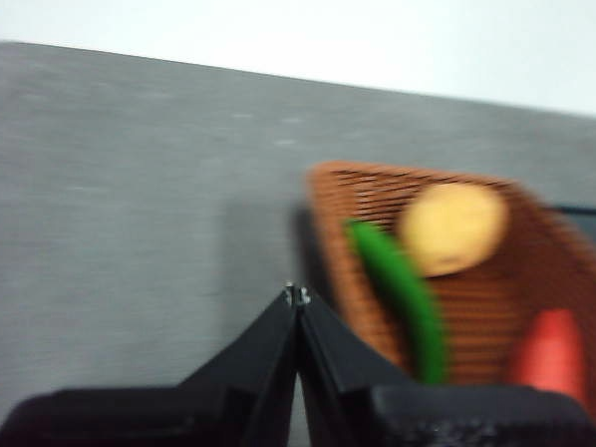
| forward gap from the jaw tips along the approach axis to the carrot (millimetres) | 104 |
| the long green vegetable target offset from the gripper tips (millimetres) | right: 66, then down: 79, then forward: 124 |
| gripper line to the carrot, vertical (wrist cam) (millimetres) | down: 100 |
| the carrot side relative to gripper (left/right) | right |
